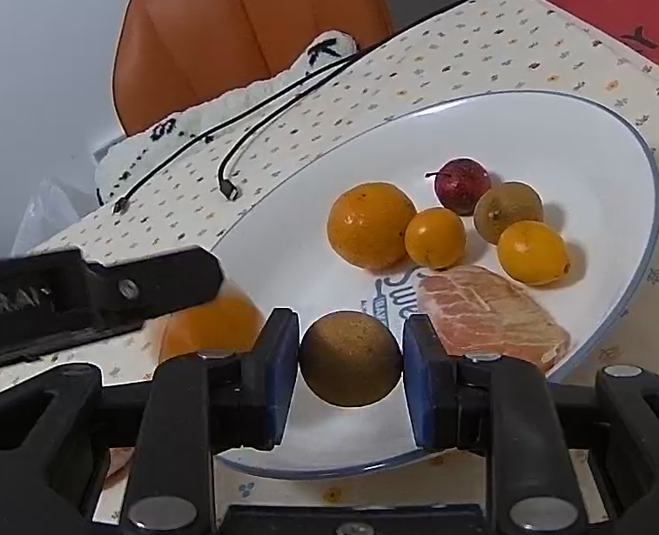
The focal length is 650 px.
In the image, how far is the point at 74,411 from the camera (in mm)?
82

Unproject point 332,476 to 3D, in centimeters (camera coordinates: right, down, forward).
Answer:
(0.1, 5.8, 17.3)

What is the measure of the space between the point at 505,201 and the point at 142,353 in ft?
0.709

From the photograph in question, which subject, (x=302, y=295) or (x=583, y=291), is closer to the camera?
(x=583, y=291)

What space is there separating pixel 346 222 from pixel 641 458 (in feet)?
0.711

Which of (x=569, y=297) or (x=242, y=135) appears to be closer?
(x=569, y=297)

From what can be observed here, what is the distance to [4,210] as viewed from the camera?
1.868 m

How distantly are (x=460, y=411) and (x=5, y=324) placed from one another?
95 millimetres

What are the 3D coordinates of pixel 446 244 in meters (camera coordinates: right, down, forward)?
(0.047, -0.009, 0.262)

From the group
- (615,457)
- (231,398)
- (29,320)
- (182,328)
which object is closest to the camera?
(615,457)

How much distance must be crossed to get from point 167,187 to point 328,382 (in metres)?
0.451

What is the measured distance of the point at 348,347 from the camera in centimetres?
12.9

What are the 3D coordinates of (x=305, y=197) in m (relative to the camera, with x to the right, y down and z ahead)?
(-0.012, -0.036, 0.328)

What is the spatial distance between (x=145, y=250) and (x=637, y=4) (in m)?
0.394

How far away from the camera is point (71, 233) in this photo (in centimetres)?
59.3

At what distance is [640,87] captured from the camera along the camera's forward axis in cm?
29.7

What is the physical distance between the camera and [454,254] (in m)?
0.264

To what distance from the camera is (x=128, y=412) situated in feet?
0.302

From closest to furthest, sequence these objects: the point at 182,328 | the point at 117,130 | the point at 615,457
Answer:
the point at 615,457 < the point at 182,328 < the point at 117,130

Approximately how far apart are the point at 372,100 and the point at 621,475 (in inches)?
16.32

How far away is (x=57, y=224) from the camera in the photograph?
5.450 ft

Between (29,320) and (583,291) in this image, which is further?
(583,291)

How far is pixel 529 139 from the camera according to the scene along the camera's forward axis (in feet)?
0.895
